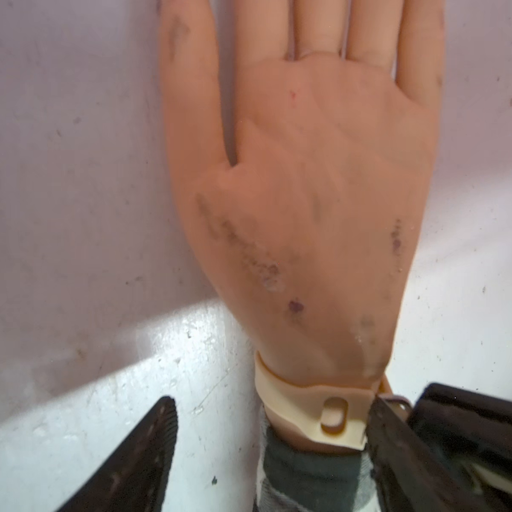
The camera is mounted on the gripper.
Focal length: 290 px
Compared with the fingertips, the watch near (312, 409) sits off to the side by 0.02 meters right.
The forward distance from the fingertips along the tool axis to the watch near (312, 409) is 0.01 meters.
